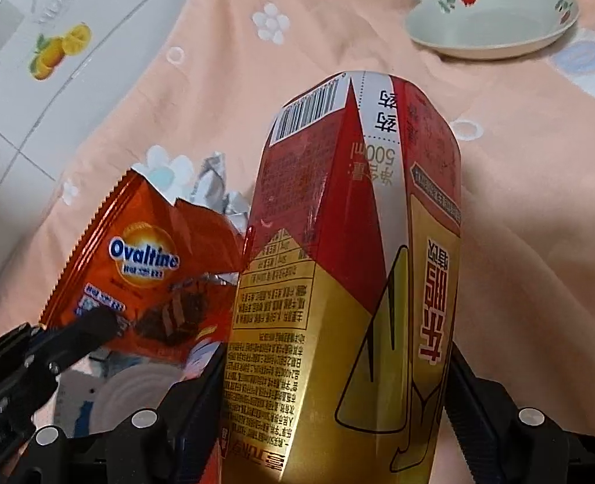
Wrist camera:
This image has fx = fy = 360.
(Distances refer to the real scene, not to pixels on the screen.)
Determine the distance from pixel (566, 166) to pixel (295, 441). About 204 mm
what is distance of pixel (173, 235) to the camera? About 165 mm
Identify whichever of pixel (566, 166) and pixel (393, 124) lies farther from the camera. Pixel (566, 166)
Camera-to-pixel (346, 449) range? About 71 mm
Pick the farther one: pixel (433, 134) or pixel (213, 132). Pixel (213, 132)
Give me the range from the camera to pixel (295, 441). About 73 mm
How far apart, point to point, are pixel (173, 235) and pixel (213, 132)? About 295 mm
